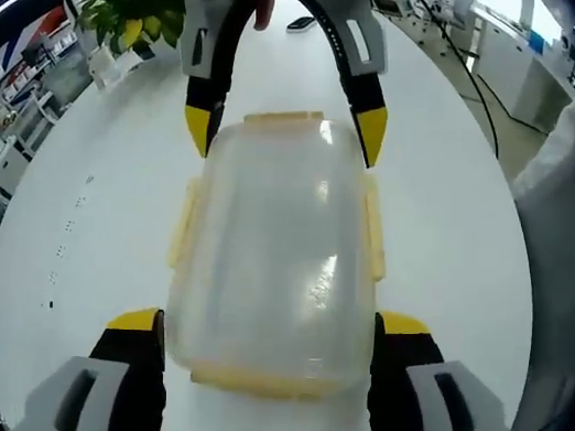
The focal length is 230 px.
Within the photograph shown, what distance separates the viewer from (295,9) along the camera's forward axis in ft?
1.942

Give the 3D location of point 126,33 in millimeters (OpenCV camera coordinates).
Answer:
(-293, -339, 251)

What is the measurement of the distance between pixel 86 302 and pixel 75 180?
25.5 centimetres

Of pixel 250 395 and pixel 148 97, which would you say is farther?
pixel 148 97

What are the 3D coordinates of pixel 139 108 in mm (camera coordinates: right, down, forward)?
(-293, -213, 360)

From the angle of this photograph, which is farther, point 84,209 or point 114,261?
point 84,209

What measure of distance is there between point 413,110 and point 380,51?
0.674 ft

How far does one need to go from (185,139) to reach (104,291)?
0.731 feet

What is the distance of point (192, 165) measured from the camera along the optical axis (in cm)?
25.7

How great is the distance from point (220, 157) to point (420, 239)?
0.179 metres

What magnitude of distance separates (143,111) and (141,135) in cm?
8.5

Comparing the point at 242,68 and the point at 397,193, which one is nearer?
the point at 397,193

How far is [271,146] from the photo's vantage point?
150mm

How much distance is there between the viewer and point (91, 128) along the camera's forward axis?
37.7 cm

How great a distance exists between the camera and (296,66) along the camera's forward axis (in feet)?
1.126

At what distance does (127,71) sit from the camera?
539 millimetres

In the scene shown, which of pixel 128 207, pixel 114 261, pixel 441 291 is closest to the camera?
pixel 441 291

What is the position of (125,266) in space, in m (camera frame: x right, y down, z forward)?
(-0.174, 0.057, 0.203)

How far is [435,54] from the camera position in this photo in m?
1.613

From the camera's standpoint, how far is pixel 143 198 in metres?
0.243

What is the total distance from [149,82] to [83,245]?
0.423 m

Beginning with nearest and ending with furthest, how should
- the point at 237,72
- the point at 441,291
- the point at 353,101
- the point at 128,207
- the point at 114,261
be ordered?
the point at 353,101, the point at 441,291, the point at 114,261, the point at 128,207, the point at 237,72

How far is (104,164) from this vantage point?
0.963 ft
